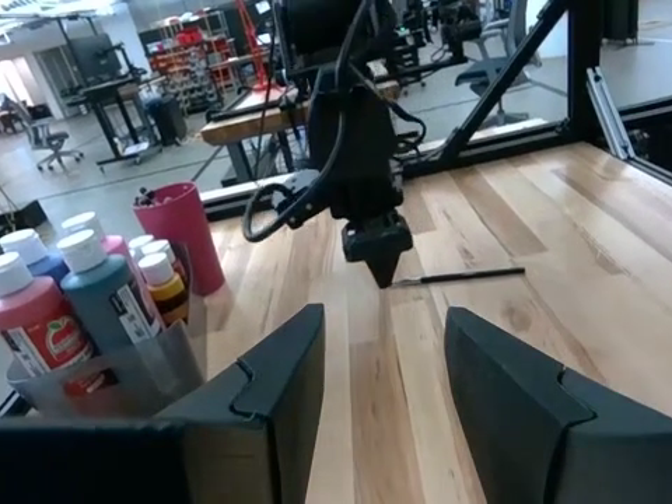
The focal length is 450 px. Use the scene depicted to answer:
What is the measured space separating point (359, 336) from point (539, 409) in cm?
37.1

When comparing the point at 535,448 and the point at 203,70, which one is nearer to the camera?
the point at 535,448

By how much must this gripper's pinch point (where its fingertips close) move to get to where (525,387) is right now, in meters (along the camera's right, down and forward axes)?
(0.016, 0.000, -0.042)

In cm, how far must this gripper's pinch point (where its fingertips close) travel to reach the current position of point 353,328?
33.7

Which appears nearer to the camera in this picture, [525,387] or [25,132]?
[525,387]

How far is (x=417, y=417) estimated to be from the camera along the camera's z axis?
1.082ft

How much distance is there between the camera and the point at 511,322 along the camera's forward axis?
396mm

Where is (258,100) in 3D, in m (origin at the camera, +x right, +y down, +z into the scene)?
(-0.355, -0.695, 2.086)

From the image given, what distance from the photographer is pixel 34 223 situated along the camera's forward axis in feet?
14.06

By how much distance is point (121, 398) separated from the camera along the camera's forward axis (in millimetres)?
371

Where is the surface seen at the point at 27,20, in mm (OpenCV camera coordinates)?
(-3125, -2346, 4619)

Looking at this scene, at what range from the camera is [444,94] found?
430.6cm

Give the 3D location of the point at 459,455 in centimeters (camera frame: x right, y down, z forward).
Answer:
(8.2, 13.4, 29.4)

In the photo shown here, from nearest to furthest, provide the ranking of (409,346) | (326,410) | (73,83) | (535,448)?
1. (535,448)
2. (326,410)
3. (409,346)
4. (73,83)

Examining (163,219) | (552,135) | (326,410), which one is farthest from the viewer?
(552,135)

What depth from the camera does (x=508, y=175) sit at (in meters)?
0.68

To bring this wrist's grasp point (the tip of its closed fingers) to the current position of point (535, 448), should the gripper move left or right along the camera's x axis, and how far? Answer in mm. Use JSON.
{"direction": "right", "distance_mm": 17}

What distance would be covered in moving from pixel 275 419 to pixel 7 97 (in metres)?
6.15

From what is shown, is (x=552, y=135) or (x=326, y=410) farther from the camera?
(x=552, y=135)

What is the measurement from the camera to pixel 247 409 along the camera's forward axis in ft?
0.20

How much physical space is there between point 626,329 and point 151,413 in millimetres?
399

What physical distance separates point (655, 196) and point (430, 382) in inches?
15.36

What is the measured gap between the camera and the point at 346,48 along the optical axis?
0.30m

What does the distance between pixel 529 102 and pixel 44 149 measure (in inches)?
203.42

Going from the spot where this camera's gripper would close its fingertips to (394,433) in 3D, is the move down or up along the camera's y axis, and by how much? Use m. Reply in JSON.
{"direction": "down", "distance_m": 0.110}

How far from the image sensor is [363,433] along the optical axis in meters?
0.33

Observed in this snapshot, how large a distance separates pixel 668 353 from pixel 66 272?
47.6 centimetres
